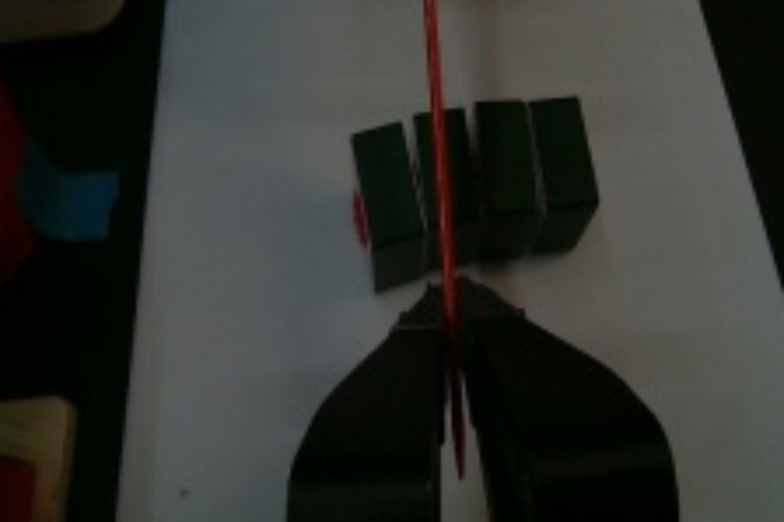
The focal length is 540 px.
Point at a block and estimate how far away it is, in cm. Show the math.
Location: (397, 229)
Opposite edges: (365, 210), (417, 201)
Size in the image = √((417 − 365)² + (210 − 201)²) = 53 px
True size ≈ 1.8 cm
Depth = focal length × true size ÷ size in the image = 540 × 1.8 ÷ 53 = 18.3 cm
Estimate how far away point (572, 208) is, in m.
0.188
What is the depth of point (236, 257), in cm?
21.6
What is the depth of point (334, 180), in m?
0.230
